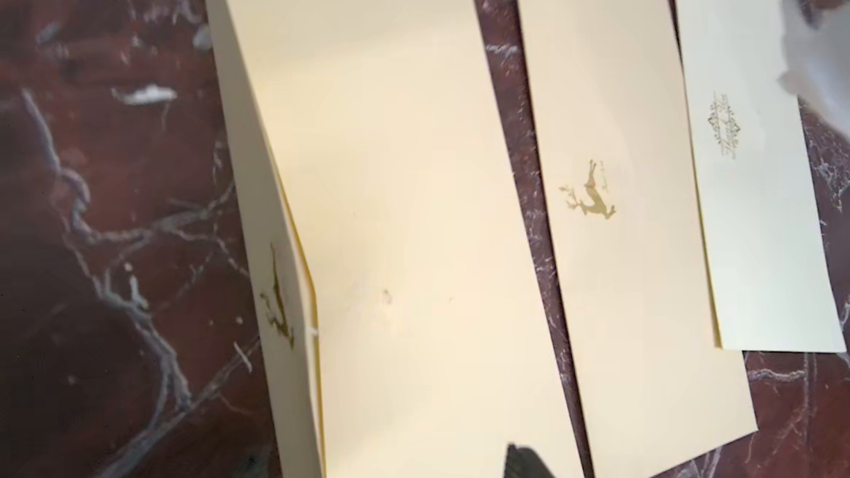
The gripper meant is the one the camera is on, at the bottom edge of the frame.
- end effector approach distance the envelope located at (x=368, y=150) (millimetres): 102
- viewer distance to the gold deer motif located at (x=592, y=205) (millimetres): 218
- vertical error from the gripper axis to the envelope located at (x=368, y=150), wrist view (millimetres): 20 up
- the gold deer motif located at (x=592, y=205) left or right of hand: right
